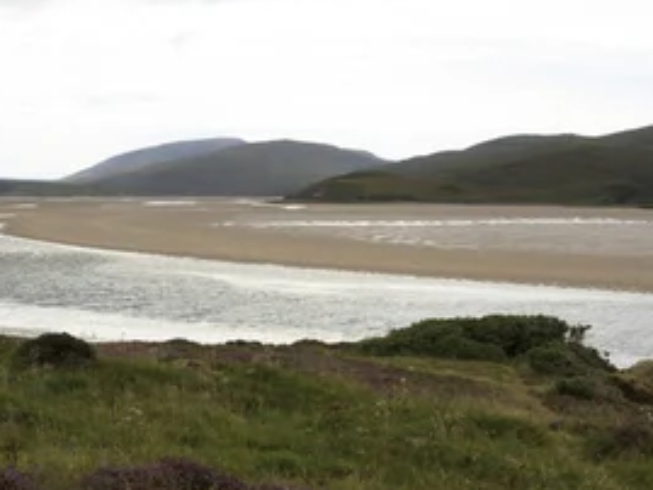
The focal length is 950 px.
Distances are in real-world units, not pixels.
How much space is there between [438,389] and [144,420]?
7.43m

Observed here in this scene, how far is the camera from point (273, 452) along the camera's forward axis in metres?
12.1

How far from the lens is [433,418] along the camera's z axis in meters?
14.7

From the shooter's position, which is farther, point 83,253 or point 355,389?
point 83,253

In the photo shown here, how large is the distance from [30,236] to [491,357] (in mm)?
53636

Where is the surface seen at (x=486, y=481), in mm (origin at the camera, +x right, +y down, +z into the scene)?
(2023, 2989, 11730)

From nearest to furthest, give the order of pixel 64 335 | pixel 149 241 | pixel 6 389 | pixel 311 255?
pixel 6 389 → pixel 64 335 → pixel 311 255 → pixel 149 241

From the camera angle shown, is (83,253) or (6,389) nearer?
(6,389)

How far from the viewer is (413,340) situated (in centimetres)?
2662

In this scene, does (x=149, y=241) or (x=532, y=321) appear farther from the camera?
(x=149, y=241)

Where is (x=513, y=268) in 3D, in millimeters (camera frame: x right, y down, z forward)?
(9684, 1233, 48840)

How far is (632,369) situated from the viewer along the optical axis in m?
23.4

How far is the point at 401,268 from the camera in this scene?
163 feet

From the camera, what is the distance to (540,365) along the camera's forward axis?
24084mm

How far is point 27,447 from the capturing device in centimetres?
1071

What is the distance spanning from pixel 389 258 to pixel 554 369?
30320mm

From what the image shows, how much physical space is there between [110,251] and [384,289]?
78.5 ft

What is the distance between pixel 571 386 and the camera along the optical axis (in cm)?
2088

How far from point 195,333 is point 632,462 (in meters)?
18.8

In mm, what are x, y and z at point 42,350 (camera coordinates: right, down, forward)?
(-4942, 1854, 16483)

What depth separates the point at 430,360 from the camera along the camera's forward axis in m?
24.6

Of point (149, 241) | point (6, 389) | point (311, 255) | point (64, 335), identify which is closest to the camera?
point (6, 389)

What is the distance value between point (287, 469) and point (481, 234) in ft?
206
